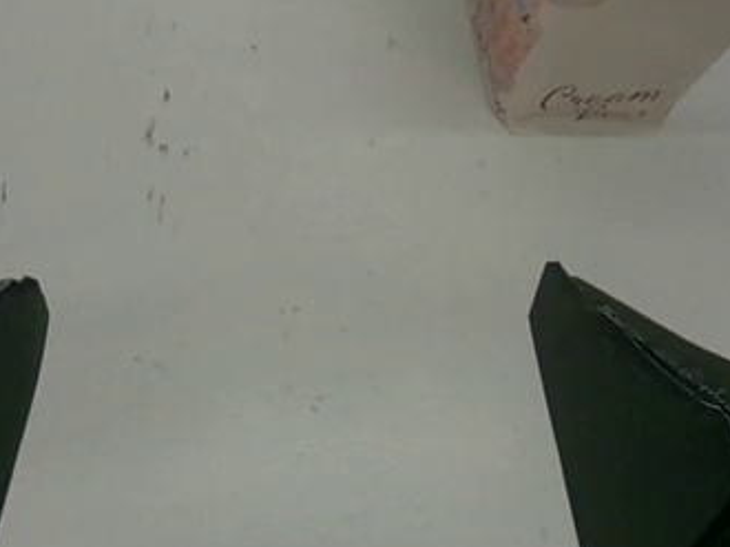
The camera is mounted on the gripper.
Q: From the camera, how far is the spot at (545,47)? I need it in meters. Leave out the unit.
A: 0.517
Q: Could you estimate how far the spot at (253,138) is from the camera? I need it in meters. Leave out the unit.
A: 0.542
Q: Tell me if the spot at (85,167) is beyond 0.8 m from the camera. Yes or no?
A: No.
